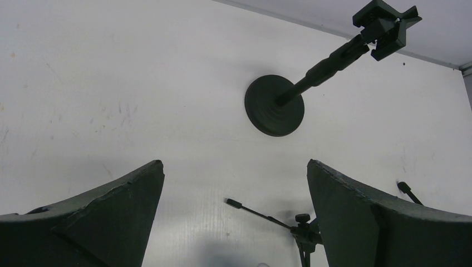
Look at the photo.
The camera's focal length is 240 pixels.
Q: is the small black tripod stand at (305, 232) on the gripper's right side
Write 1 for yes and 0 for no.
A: 1
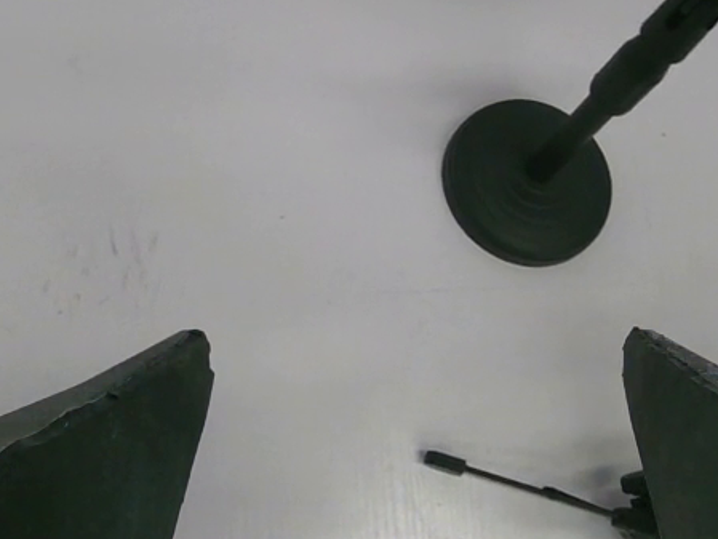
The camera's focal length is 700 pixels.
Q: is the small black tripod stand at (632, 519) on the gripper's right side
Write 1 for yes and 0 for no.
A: 1
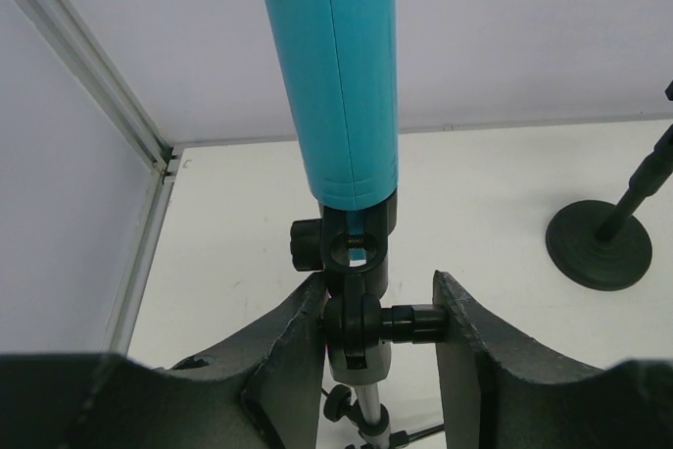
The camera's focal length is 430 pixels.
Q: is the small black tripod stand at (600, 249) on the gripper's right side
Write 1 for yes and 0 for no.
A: 1
